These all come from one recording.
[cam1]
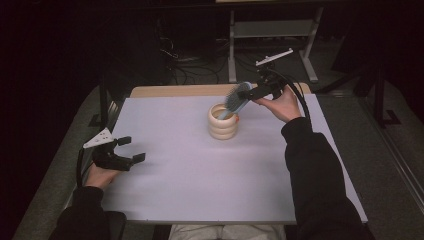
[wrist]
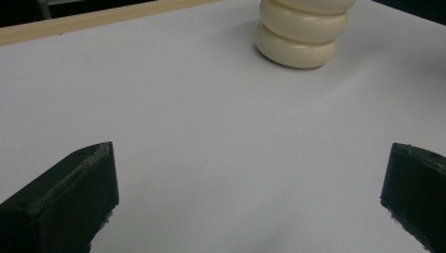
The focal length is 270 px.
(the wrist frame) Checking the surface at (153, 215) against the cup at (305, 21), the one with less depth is the surface at (153, 215).
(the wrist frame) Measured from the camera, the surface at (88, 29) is 33.8 centimetres away.
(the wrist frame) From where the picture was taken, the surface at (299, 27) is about 29.1 centimetres away.
